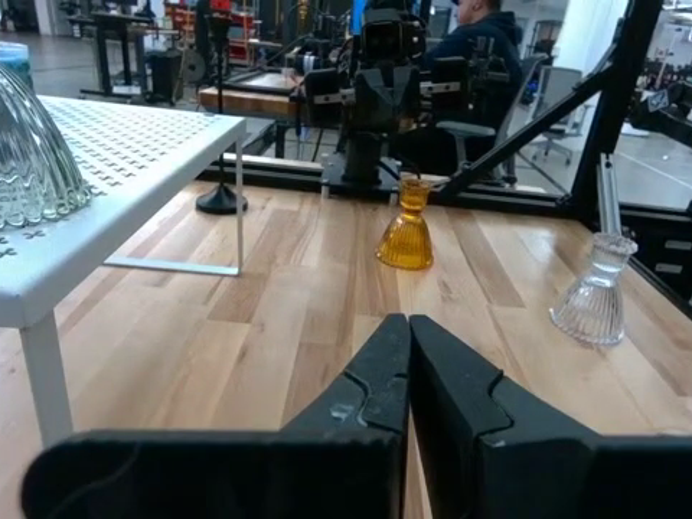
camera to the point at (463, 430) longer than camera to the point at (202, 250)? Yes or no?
No.
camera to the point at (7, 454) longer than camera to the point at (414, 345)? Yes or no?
Yes.
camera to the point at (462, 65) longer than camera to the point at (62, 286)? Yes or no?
Yes.
